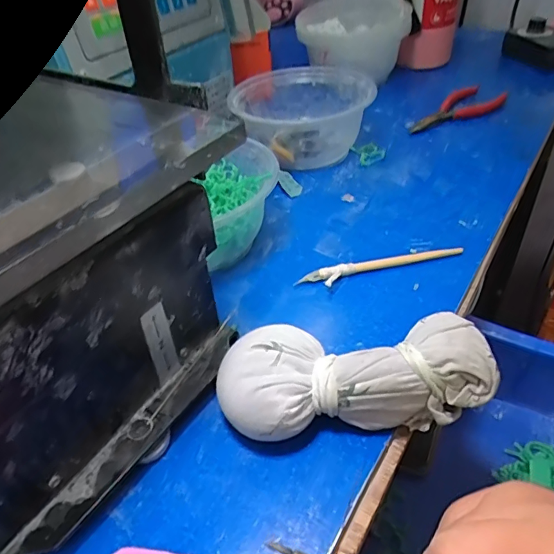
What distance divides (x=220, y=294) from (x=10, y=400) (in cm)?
17.4

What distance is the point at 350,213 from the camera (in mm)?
397

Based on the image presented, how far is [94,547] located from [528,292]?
3.341 ft

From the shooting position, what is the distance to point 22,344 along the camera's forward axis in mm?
171

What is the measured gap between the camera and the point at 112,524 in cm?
22.1

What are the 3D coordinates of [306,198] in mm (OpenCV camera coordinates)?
(25, -68, 418)

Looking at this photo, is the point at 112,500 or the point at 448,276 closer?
the point at 112,500

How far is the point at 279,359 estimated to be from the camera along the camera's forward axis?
0.240 metres

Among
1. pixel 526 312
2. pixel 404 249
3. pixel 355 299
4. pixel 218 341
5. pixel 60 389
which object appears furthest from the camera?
pixel 526 312

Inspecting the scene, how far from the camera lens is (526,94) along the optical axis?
544 mm

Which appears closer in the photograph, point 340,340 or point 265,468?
point 265,468

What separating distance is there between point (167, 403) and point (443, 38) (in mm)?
558

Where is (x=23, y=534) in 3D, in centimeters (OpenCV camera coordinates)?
(-10.8, 11.0, 20.6)

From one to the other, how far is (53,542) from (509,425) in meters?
0.344

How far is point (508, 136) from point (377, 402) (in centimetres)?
35.1

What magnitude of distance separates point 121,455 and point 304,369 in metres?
0.096

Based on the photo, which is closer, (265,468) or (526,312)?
(265,468)

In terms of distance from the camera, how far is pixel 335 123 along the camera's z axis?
461mm

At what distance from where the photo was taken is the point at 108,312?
0.201m

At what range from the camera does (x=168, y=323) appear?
0.802 ft

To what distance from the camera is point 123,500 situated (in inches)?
9.02

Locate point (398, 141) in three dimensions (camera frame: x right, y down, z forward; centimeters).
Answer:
(11.9, -13.3, 47.2)

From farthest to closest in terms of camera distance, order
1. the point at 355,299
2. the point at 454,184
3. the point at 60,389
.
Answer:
the point at 454,184
the point at 355,299
the point at 60,389
